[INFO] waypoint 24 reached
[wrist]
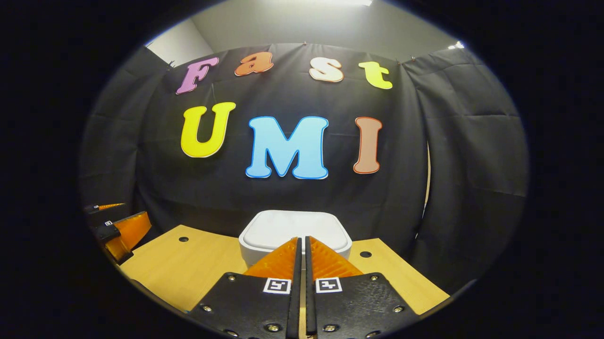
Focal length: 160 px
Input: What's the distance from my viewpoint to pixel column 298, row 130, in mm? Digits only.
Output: 570
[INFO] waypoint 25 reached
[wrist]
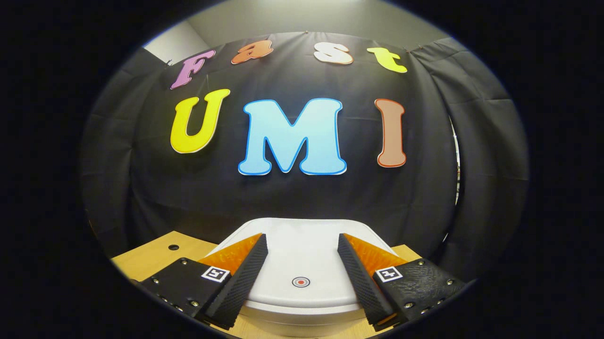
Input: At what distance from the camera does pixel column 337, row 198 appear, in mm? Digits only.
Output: 465
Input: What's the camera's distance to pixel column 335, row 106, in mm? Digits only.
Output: 432
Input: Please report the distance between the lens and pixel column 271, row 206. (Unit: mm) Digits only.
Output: 465
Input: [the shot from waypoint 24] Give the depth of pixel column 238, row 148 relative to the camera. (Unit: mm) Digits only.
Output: 574
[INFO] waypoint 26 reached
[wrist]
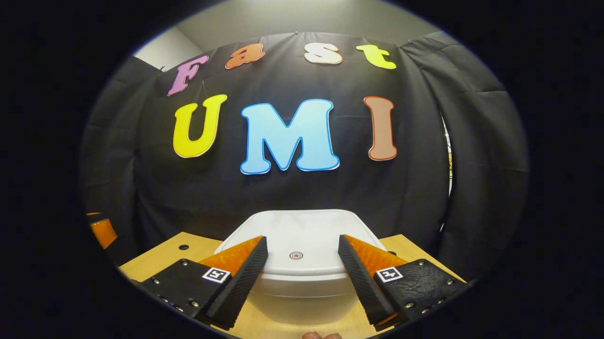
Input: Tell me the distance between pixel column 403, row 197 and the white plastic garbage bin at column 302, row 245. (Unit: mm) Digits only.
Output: 574
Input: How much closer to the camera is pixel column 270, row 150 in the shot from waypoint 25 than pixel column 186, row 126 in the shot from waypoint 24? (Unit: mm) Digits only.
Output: 92
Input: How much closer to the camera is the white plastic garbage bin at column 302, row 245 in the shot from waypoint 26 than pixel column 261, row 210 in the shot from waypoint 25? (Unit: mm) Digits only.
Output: 301
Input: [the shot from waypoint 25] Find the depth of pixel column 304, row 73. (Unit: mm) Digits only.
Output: 446
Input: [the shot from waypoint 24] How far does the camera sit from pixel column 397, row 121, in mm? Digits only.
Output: 615
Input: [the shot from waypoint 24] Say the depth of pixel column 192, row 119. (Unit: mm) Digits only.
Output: 532
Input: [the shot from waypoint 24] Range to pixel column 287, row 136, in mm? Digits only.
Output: 572
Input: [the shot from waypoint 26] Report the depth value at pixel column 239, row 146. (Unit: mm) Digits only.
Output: 490
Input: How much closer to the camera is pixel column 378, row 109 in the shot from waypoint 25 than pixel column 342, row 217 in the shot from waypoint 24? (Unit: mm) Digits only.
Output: 202
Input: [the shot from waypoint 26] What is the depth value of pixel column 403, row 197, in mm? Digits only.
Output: 540
